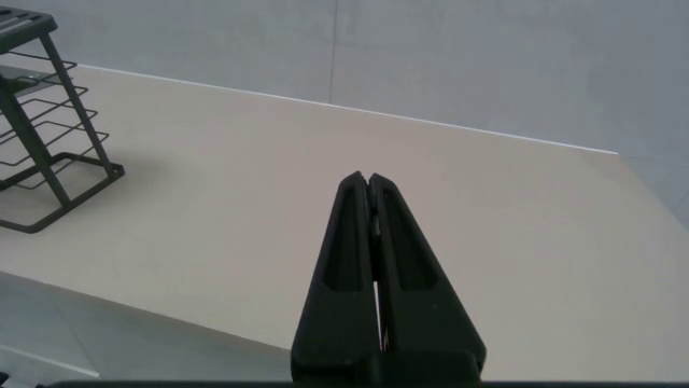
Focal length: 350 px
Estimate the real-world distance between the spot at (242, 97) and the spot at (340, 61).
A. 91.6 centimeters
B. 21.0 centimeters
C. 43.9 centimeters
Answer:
B
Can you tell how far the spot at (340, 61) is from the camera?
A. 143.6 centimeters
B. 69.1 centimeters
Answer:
B
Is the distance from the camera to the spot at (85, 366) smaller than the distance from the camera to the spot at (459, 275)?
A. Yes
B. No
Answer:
B
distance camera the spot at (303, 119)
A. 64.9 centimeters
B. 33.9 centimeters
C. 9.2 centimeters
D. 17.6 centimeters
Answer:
A
